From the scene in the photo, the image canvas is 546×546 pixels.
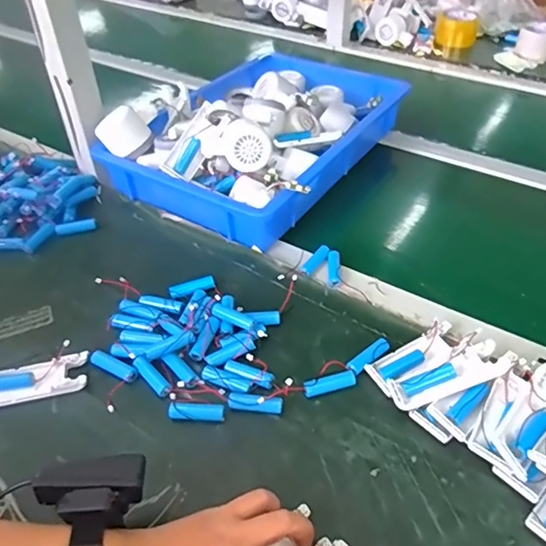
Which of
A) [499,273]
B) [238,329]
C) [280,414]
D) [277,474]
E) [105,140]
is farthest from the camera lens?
[499,273]

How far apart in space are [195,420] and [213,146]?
0.334 metres

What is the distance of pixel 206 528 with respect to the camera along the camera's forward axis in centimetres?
34.9

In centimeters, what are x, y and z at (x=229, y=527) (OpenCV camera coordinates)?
(-2.9, 17.4, 34.8)

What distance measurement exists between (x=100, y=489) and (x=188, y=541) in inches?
2.70

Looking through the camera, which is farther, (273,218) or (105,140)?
(105,140)

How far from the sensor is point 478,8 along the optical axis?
1.140m

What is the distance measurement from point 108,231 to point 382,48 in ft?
2.499

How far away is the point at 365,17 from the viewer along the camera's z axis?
44.45 inches

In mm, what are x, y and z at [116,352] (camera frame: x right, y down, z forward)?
(-155, 79, 514)

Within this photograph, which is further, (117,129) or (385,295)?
(117,129)

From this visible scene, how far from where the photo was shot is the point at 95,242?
65.7 cm

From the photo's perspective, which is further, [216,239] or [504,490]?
[216,239]

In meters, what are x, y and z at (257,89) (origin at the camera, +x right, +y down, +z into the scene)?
(-0.023, -0.276, 0.767)

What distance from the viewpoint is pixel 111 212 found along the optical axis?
2.262ft

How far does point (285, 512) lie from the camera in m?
0.361

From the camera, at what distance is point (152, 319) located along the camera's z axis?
0.543 meters

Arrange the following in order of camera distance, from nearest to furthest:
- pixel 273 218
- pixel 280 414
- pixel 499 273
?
pixel 280 414 → pixel 273 218 → pixel 499 273

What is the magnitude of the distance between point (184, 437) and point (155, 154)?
14.58 inches

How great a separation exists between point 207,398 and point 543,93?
0.889 meters

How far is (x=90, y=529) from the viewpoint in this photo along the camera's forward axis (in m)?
0.340

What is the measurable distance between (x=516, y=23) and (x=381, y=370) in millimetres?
992

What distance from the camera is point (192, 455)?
444mm
